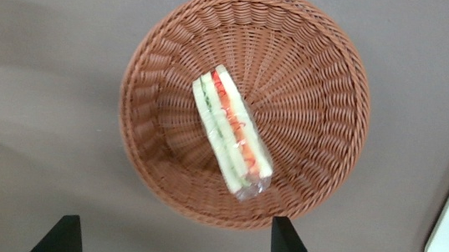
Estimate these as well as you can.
**Question:** Ignore everything else; how wide is the sandwich near x=232, y=133? Measure in cm. Tell me briefly.
**Answer:** Around 5.2 centimeters across.

**Question:** Where along the depth axis is the sandwich near x=232, y=133, counting from the camera? Measure in cm. Answer in a sentence.
**Answer:** That's 34.5 centimeters.

